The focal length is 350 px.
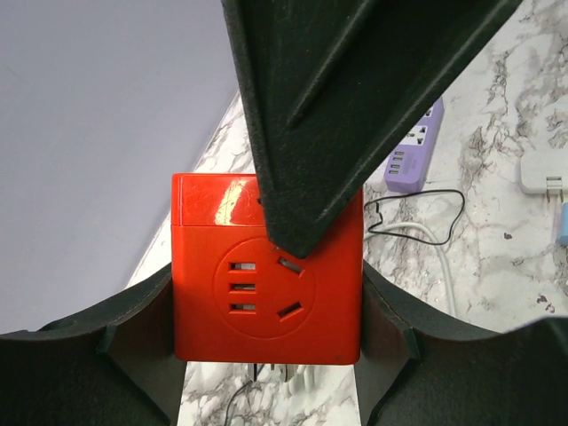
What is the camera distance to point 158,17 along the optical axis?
1.942 feet

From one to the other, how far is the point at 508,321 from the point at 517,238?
0.100 m

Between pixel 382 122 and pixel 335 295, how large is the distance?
0.052 meters

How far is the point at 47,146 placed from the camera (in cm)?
50.0

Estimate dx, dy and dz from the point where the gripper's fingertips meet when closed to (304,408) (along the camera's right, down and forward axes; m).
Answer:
(0.029, 0.220, 0.281)

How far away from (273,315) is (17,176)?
1.744 feet

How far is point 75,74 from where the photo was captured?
507mm

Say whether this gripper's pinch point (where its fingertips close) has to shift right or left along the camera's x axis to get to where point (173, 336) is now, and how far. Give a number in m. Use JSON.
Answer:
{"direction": "left", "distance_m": 0.029}

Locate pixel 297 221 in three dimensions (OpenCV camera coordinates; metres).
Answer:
(0.003, 0.001, 0.095)

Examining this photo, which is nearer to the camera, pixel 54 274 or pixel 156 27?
pixel 54 274

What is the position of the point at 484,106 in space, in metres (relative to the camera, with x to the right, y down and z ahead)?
(0.289, -0.163, 0.505)

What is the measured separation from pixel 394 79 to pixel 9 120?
1.807 ft

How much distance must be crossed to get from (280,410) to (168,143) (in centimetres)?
50.3

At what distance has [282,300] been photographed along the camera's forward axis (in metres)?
0.105

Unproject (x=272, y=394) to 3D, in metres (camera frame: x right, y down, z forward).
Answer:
(-0.018, 0.233, 0.455)

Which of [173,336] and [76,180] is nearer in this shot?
[173,336]

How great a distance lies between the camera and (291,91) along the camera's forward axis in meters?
0.084

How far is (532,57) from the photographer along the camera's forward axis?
506 millimetres

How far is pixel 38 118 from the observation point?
0.482 metres

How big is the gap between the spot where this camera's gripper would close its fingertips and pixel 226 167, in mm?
562

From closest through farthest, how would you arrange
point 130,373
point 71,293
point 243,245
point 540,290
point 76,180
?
point 130,373
point 243,245
point 540,290
point 76,180
point 71,293

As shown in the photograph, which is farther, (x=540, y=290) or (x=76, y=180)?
(x=76, y=180)

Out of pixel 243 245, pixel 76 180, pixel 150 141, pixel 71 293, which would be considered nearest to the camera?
pixel 243 245

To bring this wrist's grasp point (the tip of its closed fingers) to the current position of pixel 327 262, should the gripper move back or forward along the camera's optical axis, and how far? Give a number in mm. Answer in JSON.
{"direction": "back", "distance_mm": 44}

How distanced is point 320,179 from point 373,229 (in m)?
0.421

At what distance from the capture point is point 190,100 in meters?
0.688

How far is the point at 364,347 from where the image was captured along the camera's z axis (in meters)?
0.106
